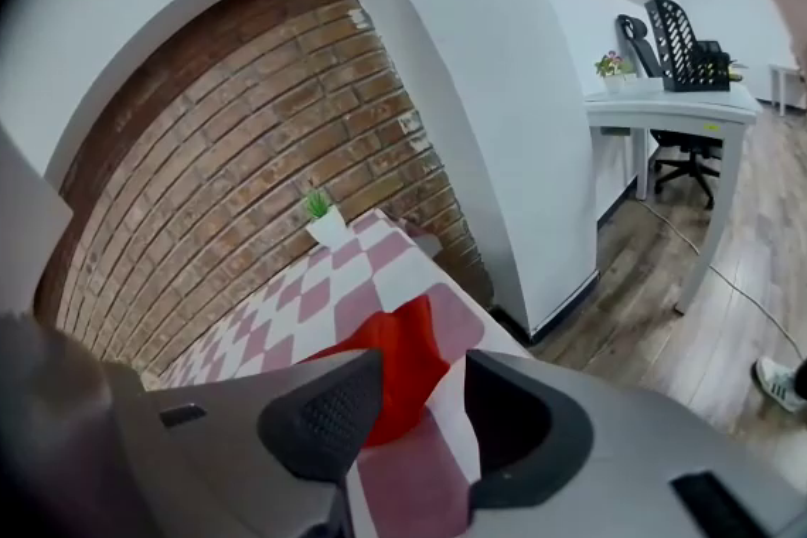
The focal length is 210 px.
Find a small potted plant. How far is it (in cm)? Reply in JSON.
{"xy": [326, 228], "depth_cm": 43.5}
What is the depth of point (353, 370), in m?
0.08
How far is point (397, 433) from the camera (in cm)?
11.0
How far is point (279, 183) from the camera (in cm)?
44.3
